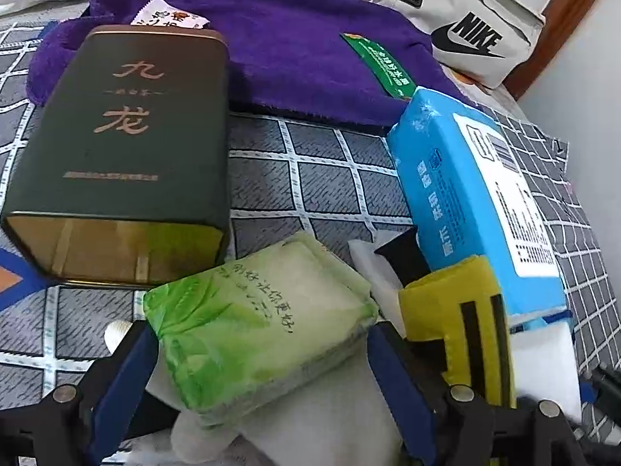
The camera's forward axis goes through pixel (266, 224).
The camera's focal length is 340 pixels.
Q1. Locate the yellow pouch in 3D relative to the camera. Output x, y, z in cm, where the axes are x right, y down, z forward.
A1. 6.1, 2.2, 9.3

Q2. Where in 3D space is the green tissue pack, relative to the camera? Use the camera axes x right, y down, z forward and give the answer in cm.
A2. -0.5, 2.9, 10.4

